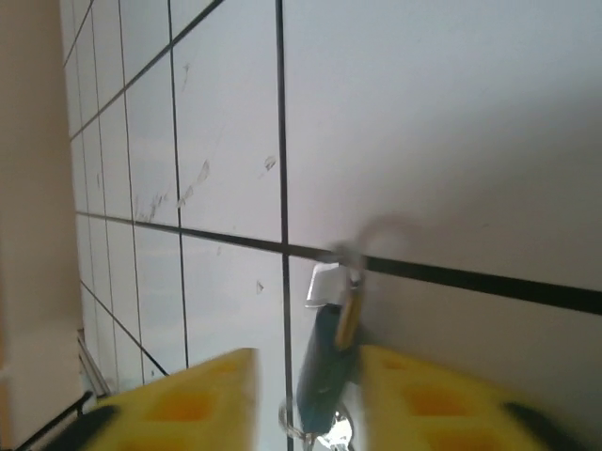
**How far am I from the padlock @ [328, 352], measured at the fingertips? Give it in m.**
0.010 m.

